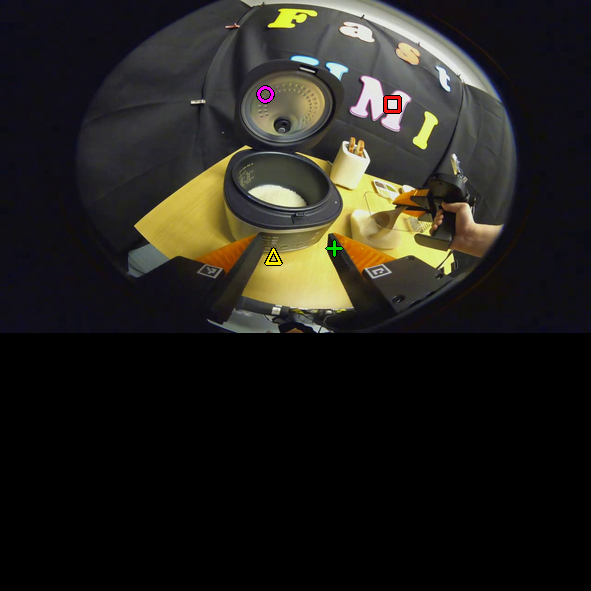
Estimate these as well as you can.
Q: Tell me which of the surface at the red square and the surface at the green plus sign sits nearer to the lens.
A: The surface at the green plus sign
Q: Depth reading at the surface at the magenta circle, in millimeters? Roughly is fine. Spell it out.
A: Two hundred sixty-eight millimetres
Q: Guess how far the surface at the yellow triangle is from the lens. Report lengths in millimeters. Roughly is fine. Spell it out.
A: Two hundred seventy millimetres
